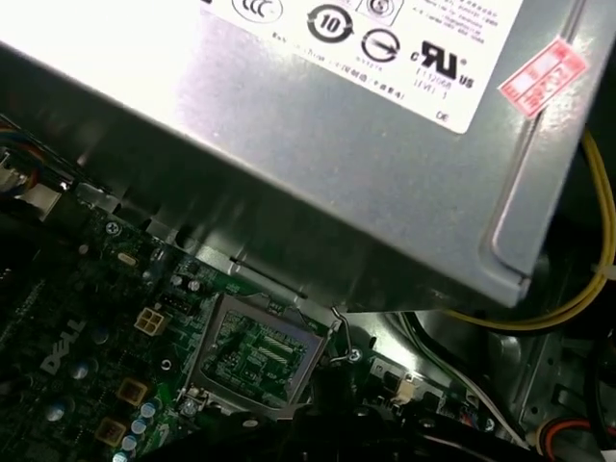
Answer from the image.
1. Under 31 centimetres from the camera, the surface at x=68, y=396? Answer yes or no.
yes
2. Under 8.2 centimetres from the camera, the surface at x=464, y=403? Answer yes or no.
no
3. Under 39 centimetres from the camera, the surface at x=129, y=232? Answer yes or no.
yes
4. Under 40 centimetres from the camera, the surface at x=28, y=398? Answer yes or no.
yes
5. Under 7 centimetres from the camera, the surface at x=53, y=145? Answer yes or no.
no
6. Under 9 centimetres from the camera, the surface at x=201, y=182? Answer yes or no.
yes
